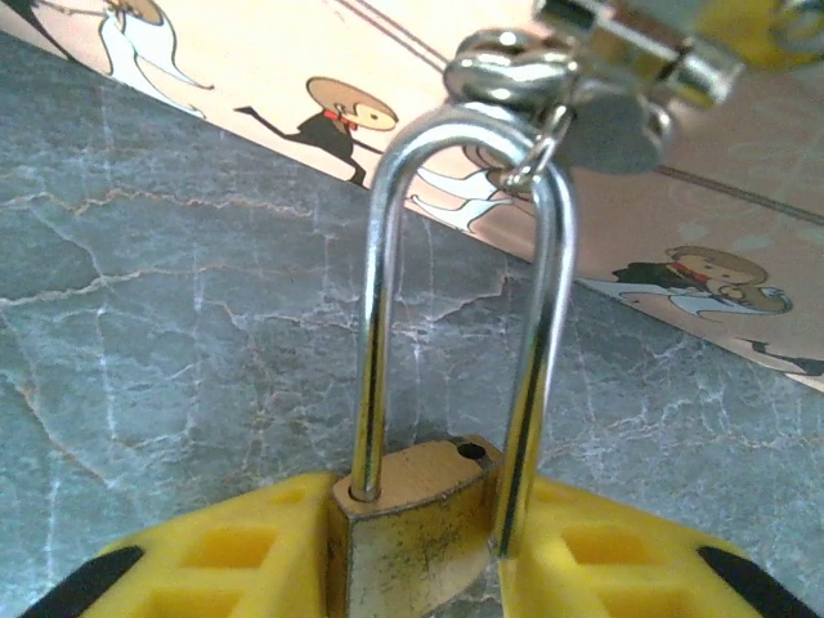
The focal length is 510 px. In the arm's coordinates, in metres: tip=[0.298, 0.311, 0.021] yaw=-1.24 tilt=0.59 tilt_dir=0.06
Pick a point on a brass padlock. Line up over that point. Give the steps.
Brass padlock: at (410, 509)
Where the gripper would land: (419, 494)
Offset right in the image ≈ -0.004 m
Offset up in the image ≈ 0.003 m
Image right, in the arm's axes = (cos(yaw), sin(yaw)) = (cos(-1.24), sin(-1.24)) = (0.325, -0.946)
Image up, in the arm's axes = (-sin(yaw), cos(yaw)) = (0.946, 0.325)
Move = offset right × image right + offset up × image up = -0.004 × (0.325, -0.946) + 0.003 × (0.946, 0.325) = (0.002, 0.005) m
Target = tip + move = (0.298, 0.311) + (0.002, 0.005) = (0.300, 0.316) m
Length of the move = √(0.002² + 0.005²) = 0.005 m
Lined up already (within 0.02 m)? 0.005 < 0.02, so yes
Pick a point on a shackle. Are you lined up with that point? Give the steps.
Shackle: at (384, 258)
Where the gripper would land: (419, 494)
Offset right in the image ≈ -0.011 m
Offset up in the image ≈ 0.036 m
Image right, in the arm's axes = (cos(yaw), sin(yaw)) = (cos(-1.24), sin(-1.24)) = (0.325, -0.946)
Image up, in the arm's axes = (-sin(yaw), cos(yaw)) = (0.946, 0.325)
Move = offset right × image right + offset up × image up = -0.011 × (0.325, -0.946) + 0.036 × (0.946, 0.325) = (0.030, 0.022) m
Target = tip + move = (0.298, 0.311) + (0.030, 0.022) = (0.328, 0.333) m
Length of the move = √(0.030² + 0.022²) = 0.037 m
Lined up (within 0.02 m)? 0.037 ≥ 0.02, so no
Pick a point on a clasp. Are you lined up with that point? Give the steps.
Clasp: at (509, 65)
Where the gripper would land: (419, 494)
Offset right in the image ≈ -0.002 m
Offset up in the image ≈ 0.050 m
Image right, in the arm's axes = (cos(yaw), sin(yaw)) = (cos(-1.24), sin(-1.24)) = (0.325, -0.946)
Image up, in the arm's axes = (-sin(yaw), cos(yaw)) = (0.946, 0.325)
Move = offset right × image right + offset up × image up = -0.002 × (0.325, -0.946) + 0.050 × (0.946, 0.325) = (0.047, 0.018) m
Target = tip + move = (0.298, 0.311) + (0.047, 0.018) = (0.345, 0.329) m
Length of the move = √(0.047² + 0.018²) = 0.050 m
Lined up (within 0.02 m)? 0.050 ≥ 0.02, so no
